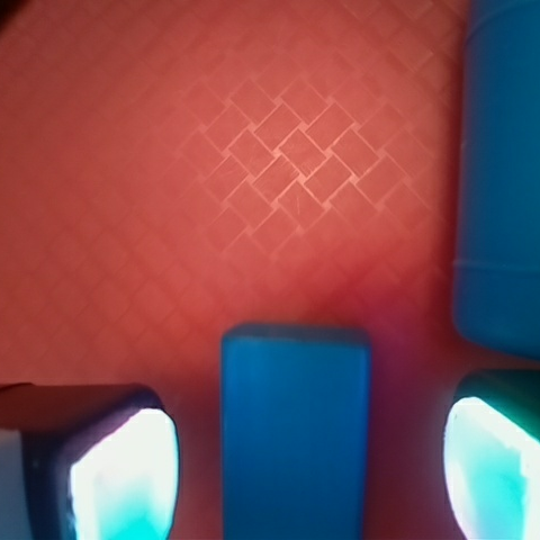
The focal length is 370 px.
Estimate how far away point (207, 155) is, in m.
0.09
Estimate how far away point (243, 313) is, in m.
0.10
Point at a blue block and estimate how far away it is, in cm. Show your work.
Location: (295, 381)
Edge pixels: (222, 432), (366, 432)
Size in pixels = 366 − 222 = 144 px
True size ≈ 2.7 cm
Depth = focal length × true size / size in pixels = 370 × 2.7 / 144 = 6.9 cm
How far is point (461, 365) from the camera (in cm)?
9.2
